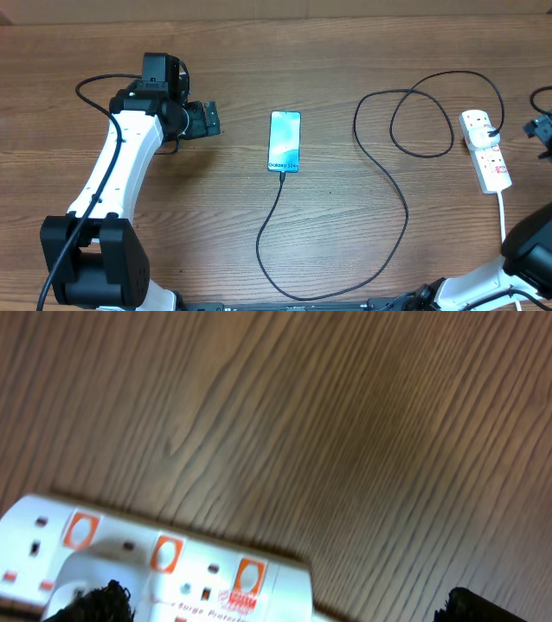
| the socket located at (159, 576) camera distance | 7.8 in |
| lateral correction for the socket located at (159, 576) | 3.3 in left |
